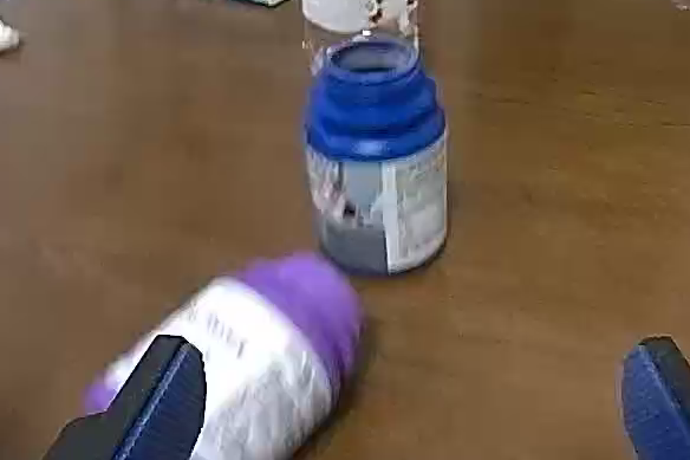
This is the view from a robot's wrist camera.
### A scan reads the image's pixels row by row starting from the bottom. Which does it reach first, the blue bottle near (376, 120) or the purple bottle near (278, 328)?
The purple bottle.

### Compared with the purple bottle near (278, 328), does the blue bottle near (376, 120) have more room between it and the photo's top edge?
No.

